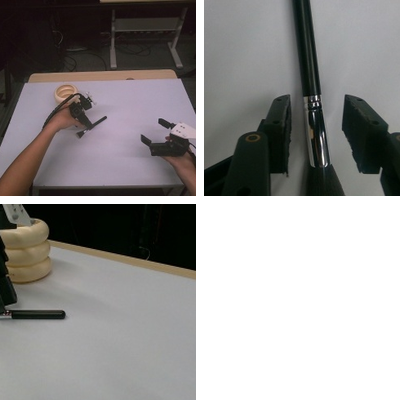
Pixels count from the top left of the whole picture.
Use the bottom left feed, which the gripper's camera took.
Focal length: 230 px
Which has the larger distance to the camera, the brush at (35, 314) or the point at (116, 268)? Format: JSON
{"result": "point at (116, 268)"}
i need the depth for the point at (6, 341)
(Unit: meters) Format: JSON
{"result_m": 0.27}
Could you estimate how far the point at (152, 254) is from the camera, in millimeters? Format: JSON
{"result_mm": 1953}
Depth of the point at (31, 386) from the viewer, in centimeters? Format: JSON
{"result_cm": 22}
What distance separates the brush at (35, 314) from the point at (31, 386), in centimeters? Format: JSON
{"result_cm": 11}
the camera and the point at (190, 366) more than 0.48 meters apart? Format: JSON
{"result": false}
